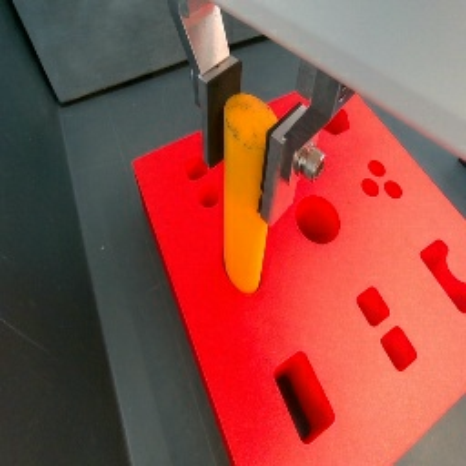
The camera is 231 millimeters above the tabletop.
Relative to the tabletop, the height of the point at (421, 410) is 50 millimeters.
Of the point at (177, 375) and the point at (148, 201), the point at (148, 201) is higher.
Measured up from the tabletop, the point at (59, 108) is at 0 millimeters.
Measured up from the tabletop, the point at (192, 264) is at 49 millimeters.
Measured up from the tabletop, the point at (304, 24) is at 194 millimeters.
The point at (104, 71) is 15 millimeters above the tabletop.
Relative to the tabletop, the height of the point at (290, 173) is 145 millimeters.
